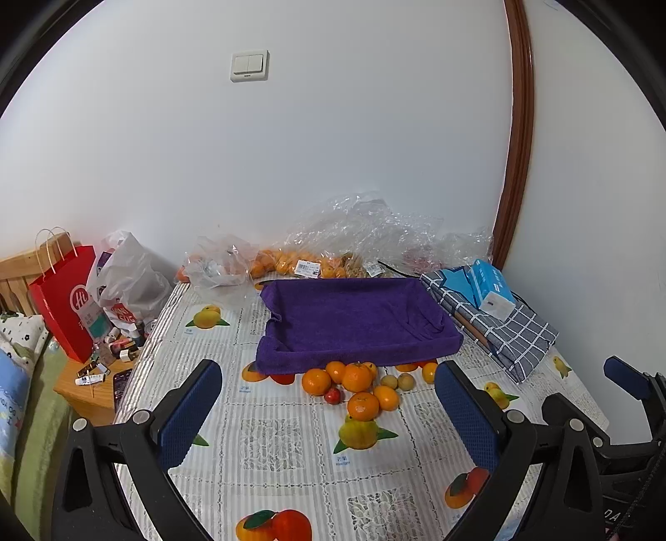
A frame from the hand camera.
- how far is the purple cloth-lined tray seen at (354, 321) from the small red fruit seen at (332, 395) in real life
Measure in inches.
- about 7.3 in
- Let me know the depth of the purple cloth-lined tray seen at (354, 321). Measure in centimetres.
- about 48.7 cm
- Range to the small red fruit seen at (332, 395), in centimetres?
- about 32.7 cm
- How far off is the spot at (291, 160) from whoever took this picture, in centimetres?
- about 56.2 cm
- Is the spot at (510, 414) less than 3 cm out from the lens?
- no
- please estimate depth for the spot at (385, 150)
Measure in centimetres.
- about 57.5 cm
